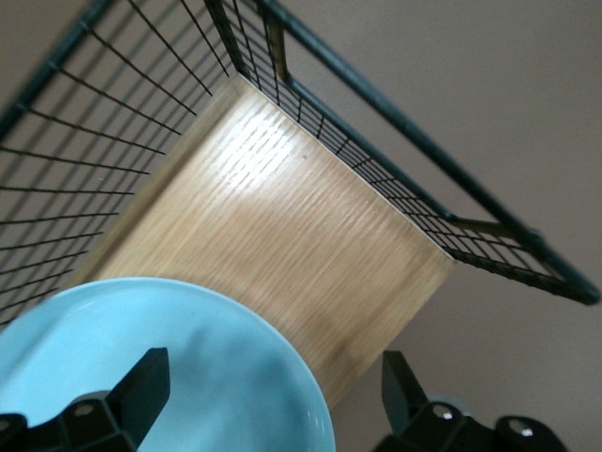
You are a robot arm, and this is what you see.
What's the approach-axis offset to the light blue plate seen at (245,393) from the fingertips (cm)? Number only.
2

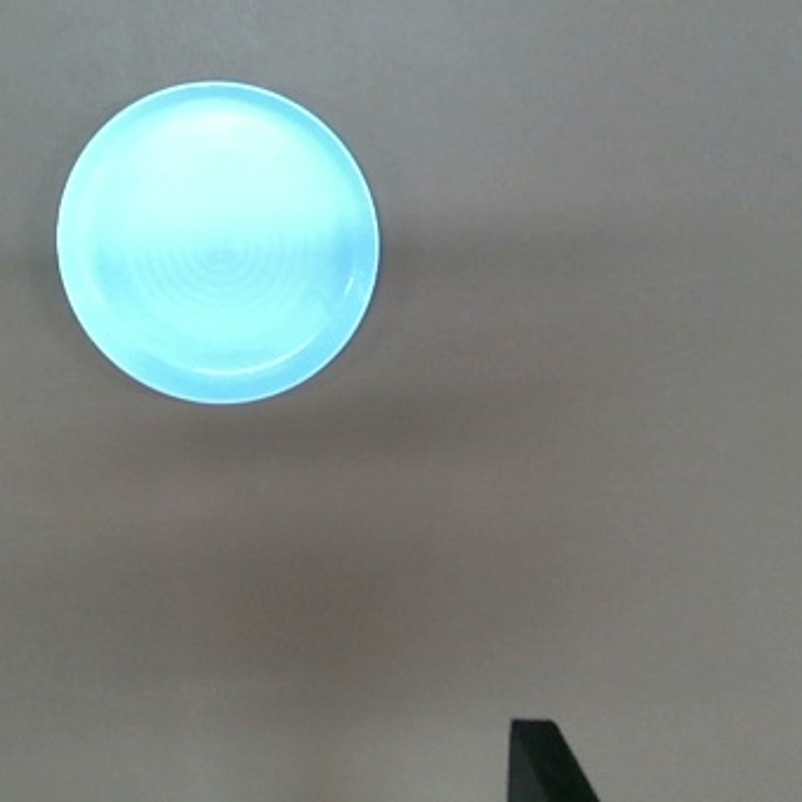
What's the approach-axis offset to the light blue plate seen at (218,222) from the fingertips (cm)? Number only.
39

